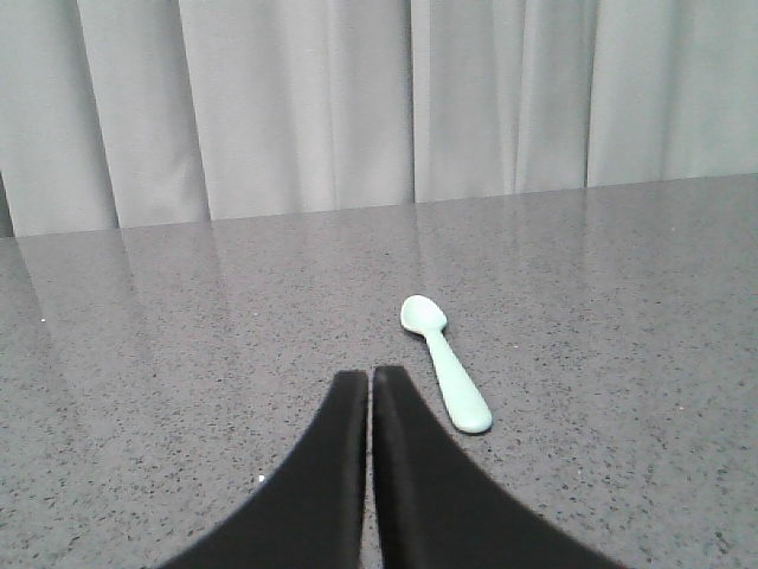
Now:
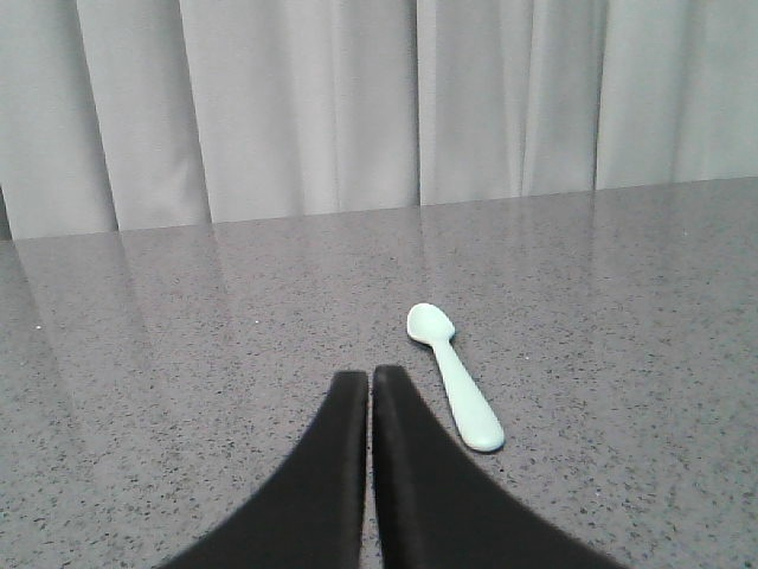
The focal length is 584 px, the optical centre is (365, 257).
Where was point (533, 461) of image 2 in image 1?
[519, 442]
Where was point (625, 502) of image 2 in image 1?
[606, 478]
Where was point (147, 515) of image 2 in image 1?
[152, 493]
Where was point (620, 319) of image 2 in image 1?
[606, 310]
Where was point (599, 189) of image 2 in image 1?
[590, 186]
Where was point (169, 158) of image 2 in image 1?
[169, 156]
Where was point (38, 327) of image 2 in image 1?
[43, 320]
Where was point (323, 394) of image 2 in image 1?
[321, 384]
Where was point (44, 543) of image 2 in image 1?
[54, 520]
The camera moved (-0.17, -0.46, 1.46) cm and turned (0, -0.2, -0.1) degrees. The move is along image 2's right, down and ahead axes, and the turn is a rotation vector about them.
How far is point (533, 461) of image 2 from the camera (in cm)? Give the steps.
Match in image 1: (519, 442)
Lens distortion: small
With the camera's turn undone = (519, 442) rotated by (0, 0.2, 0.1) degrees = (521, 442)
Parallax in y = 442 − 461 = -19 px
Pixels from centre = 442 − 257 = 185 px
Depth = (focal length × move down − pixels from centre × move ahead) ÷ parallax = (584 × (-0.46) − 185 × 1.46) ÷ (-19) = (-268.64 − 270.1) ÷ (-19) = -538.74 ÷ (-19) = 28.4 cm
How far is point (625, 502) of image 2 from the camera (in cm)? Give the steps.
Match in image 1: (606, 478)
Lens distortion: small
With the camera's turn undone = (606, 478) rotated by (0, 0.2, 0.1) degrees = (608, 479)
Parallax in y = 479 − 502 = -23 px
Pixels from centre = 479 − 257 = 222 px
Depth = (focal length × move down − pixels from centre × move ahead) ÷ parallax = (584 × (-0.46) − 222 × 1.46) ÷ (-23) = (-268.64 − 324.12) ÷ (-23) = -592.76 ÷ (-23) = 25.8 cm
